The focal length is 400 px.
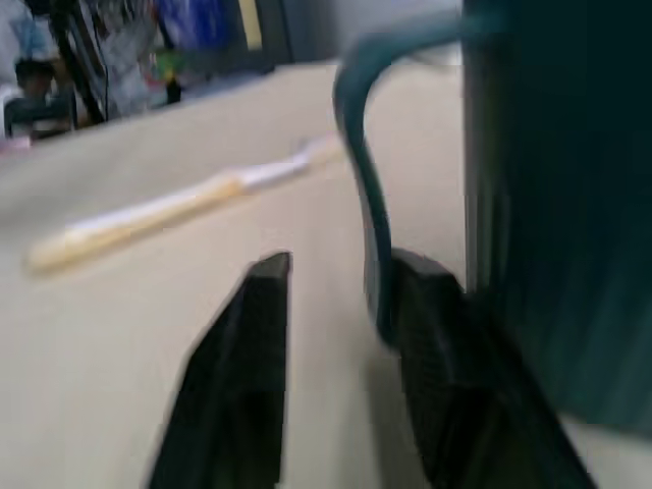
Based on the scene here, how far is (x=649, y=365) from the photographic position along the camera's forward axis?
3.10 inches

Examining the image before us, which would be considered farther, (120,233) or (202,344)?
(120,233)

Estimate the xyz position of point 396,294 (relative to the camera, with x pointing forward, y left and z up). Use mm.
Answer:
(83, -16, -11)

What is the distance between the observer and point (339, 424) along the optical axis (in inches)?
4.19

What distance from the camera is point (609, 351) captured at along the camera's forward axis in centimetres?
8.0

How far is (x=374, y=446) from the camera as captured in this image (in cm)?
10.0

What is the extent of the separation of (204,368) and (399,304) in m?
0.04

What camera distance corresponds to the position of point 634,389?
83mm

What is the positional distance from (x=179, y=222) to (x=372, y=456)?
0.18m

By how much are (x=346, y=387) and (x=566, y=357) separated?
5.6cm

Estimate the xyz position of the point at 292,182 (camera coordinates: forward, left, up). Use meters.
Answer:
(0.267, 0.018, 0.039)

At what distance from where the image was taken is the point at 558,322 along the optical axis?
3.23 inches

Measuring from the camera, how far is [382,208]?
0.08m

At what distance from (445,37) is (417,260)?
4.1 centimetres

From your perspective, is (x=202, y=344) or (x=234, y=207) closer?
(x=202, y=344)

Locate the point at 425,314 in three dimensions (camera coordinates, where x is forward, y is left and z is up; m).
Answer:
(0.068, -0.018, -0.012)

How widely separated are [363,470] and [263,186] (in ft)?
0.63

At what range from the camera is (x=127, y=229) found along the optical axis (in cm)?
22.1

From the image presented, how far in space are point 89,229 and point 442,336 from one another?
206 mm

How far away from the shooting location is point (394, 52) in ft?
0.21

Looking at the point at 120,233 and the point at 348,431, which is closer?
the point at 348,431

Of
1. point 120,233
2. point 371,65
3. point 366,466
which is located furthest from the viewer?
point 120,233

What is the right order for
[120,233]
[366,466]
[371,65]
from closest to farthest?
[371,65] → [366,466] → [120,233]
